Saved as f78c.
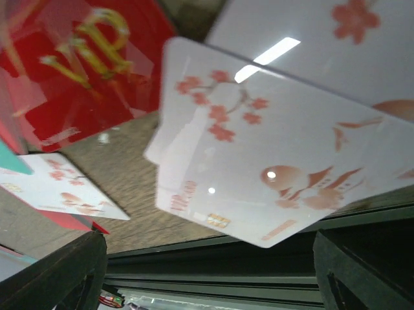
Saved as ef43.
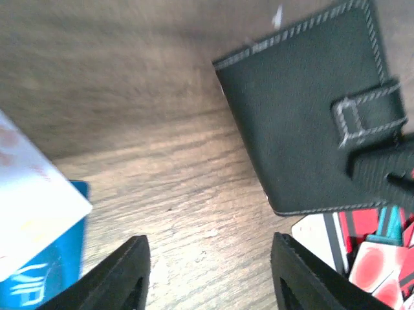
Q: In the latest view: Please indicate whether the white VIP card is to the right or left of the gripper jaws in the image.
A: left
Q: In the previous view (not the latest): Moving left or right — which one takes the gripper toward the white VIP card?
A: right
